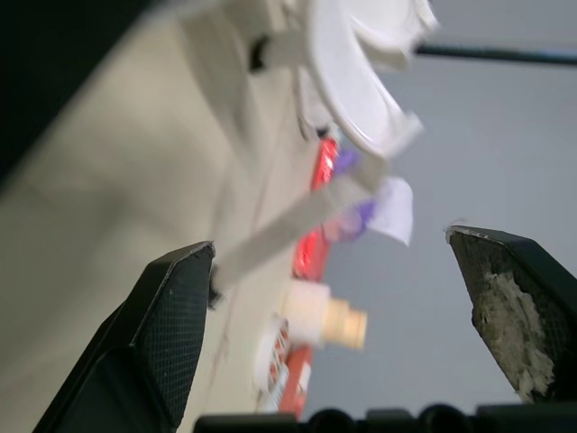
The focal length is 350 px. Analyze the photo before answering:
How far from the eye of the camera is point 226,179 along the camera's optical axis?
0.234 m

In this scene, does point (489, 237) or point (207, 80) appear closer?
point (489, 237)

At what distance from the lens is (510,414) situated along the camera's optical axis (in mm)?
53

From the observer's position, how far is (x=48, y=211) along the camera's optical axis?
4.10 inches

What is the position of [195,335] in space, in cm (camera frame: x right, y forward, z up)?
(-2.4, 8.9, -3.0)

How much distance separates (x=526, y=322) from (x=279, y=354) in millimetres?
385

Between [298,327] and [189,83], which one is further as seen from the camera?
[298,327]

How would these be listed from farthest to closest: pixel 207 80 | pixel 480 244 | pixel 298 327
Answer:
pixel 298 327, pixel 207 80, pixel 480 244

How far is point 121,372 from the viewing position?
0.061 metres

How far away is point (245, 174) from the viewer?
0.267 metres

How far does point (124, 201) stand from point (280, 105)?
0.217 metres

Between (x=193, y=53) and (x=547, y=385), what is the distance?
177 millimetres

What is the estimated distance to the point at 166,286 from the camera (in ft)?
0.237

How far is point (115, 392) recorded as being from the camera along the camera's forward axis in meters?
0.060

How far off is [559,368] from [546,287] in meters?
0.014

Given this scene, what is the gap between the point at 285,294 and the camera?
468 millimetres

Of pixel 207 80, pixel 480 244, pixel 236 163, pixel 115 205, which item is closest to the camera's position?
pixel 480 244

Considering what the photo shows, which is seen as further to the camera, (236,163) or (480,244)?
(236,163)

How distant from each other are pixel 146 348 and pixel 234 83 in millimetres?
189

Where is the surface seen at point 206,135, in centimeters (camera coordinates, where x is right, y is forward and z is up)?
(-4.7, 19.4, 4.5)

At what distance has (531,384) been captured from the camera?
69 mm

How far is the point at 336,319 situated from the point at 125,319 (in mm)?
452

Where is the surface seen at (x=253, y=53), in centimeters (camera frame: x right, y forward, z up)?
(-2.5, 23.8, 11.1)
